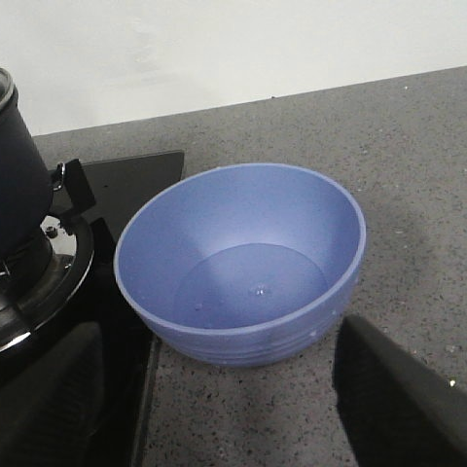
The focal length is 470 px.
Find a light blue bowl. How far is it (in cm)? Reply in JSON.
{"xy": [236, 265], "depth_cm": 35.2}
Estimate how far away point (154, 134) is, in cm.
56.0
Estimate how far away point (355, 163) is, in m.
0.443
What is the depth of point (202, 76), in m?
0.573
